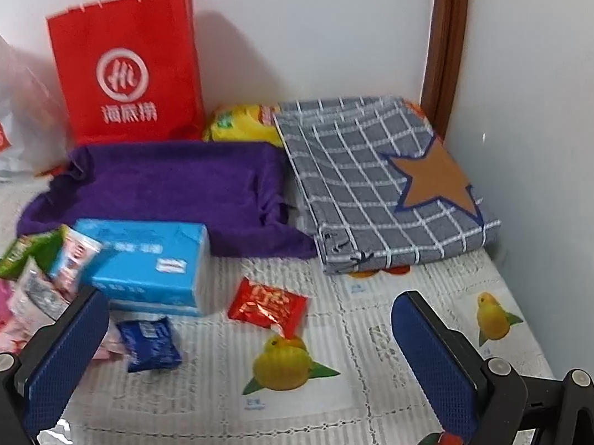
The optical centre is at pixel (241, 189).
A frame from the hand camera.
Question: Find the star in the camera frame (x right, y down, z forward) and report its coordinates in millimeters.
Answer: (270, -24, 446)

